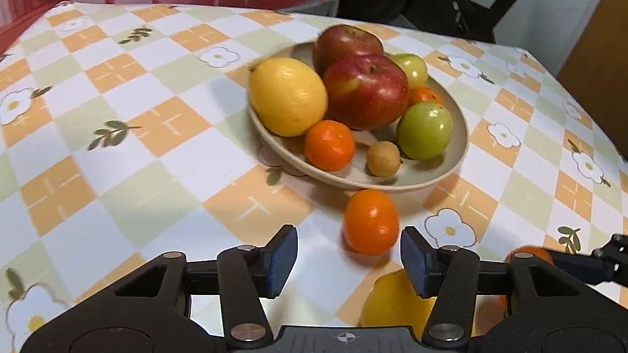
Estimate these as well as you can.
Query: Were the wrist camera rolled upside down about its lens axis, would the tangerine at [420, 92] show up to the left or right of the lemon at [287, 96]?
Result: left
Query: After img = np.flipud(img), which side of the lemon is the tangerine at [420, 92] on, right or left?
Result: right
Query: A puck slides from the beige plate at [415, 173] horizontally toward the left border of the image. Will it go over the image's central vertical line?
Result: yes
